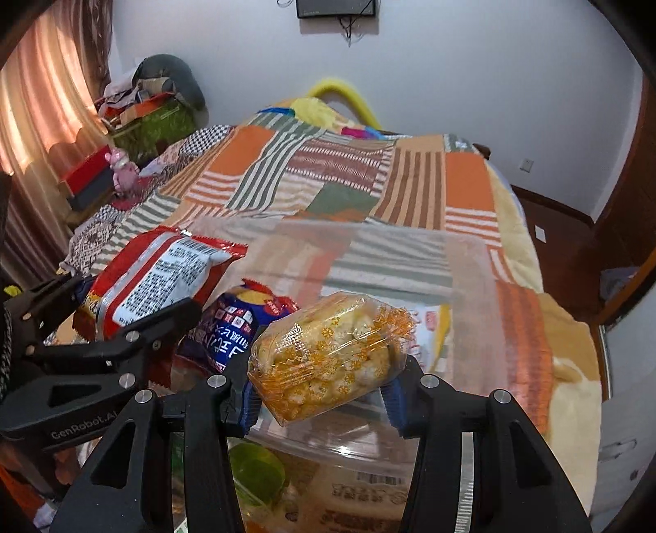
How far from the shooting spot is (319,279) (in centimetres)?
25.0

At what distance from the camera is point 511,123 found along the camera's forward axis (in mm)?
960

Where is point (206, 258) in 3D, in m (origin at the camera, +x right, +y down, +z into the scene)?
(-0.074, -0.009, 0.151)

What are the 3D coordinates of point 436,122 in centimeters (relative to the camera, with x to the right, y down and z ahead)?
(66.1, -85.5, 115.1)

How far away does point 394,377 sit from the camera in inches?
3.27

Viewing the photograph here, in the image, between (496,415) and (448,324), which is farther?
(448,324)

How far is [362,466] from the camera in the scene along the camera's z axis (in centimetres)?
13.4

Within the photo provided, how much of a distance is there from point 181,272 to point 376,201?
381 millimetres

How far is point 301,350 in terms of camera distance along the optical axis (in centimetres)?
8.2

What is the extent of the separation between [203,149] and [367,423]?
1038mm

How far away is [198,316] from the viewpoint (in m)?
0.129

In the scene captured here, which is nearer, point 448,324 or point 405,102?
point 448,324

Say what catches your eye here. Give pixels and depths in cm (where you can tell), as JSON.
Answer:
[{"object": "dark blue snack bag", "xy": [234, 328], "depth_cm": 16.5}, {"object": "red box", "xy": [86, 172]}]

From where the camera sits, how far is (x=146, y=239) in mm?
148

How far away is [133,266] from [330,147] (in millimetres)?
494

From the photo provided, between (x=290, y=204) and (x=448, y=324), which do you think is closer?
(x=448, y=324)

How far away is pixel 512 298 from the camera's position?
19.3cm

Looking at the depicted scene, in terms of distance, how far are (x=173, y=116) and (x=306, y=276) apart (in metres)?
1.645
